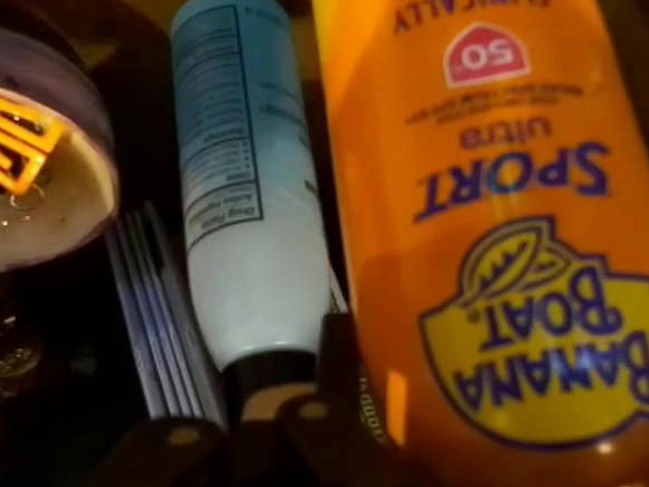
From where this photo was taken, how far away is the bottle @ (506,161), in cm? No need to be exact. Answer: It's 13cm away.
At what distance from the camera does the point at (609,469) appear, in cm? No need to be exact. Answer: The camera is 12cm from the point at (609,469).
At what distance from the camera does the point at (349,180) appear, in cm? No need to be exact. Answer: Looks like 15cm.
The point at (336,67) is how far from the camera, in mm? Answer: Looks like 164mm.
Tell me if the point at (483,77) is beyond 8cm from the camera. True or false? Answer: True
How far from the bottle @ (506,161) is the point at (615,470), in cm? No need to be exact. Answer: approx 5cm
